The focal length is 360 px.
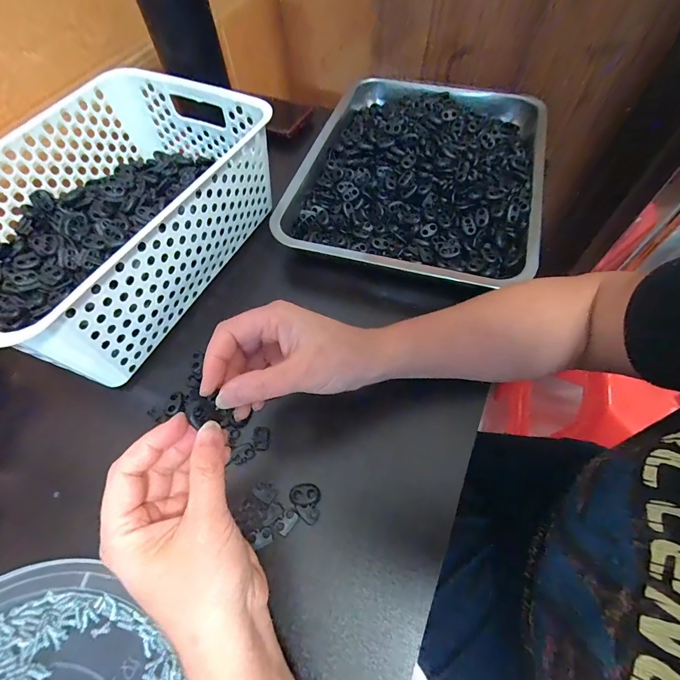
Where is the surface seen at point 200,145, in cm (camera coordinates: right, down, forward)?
(-17.3, -24.1, 44.6)

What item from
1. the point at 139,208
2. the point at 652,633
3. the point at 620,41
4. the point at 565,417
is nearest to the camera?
the point at 652,633

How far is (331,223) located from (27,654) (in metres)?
0.415

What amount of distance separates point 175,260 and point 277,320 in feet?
0.467

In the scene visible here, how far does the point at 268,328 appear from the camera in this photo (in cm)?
23.3

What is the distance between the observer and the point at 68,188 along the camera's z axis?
0.406 metres

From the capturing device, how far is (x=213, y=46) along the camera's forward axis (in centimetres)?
43.7

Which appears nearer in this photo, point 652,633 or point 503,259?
point 652,633

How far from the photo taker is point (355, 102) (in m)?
0.571

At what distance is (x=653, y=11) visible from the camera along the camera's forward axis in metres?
0.605

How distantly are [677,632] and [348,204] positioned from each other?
16.49 inches

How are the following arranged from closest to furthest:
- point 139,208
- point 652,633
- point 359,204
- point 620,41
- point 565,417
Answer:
point 652,633
point 139,208
point 359,204
point 620,41
point 565,417

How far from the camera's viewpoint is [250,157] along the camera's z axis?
0.356 m

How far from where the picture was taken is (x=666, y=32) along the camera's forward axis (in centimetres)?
61.1

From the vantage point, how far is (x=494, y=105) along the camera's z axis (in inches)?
24.18

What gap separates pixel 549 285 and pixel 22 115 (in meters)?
0.582

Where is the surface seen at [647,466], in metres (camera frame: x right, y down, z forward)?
(0.182, 0.075, 0.212)

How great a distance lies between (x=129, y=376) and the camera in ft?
1.056

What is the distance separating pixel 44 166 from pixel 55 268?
0.135 m

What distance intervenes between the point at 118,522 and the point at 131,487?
0.017 m

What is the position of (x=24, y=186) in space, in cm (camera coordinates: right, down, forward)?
(-32.6, -15.9, 37.1)

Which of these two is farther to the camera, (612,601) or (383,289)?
(383,289)
